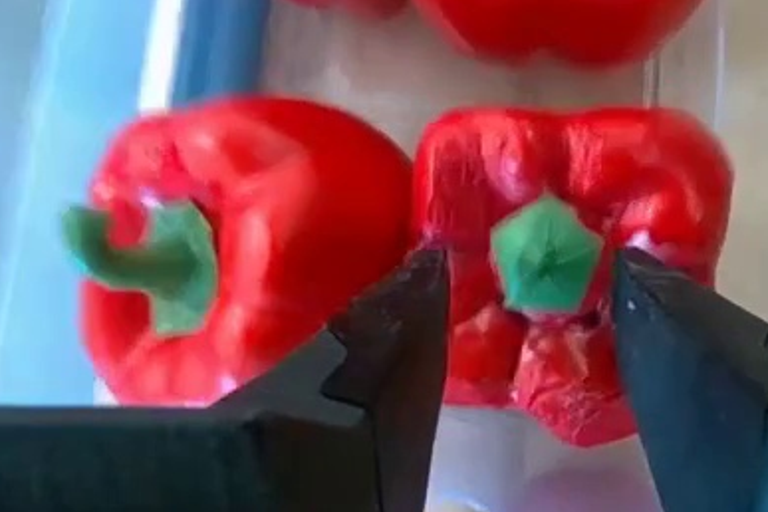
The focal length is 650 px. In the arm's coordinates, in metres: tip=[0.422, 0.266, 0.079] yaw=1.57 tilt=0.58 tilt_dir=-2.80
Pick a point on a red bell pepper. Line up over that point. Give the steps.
Red bell pepper: at (578, 253)
Where the gripper would land: (537, 279)
Error right in the picture ≈ 0.007 m
Error up in the picture ≈ 0.004 m
Picture right, in the arm's axes = (cos(yaw), sin(yaw)) = (cos(1.57), sin(1.57)) = (0.001, 1.000)
Picture up, in the arm's axes = (-sin(yaw), cos(yaw)) = (-1.000, 0.001)
Move = error right · picture right + error up · picture up = 0.007 · (0.001, 1.000) + 0.004 · (-1.000, 0.001) = (-0.004, 0.007) m
New position = tip + move = (0.422, 0.266) + (-0.004, 0.007) = (0.418, 0.273) m
Distance to move = √((-0.004)² + 0.007²) = 0.008 m
Lined up before moving (within 0.02 m)? 0.008 < 0.02, so yes
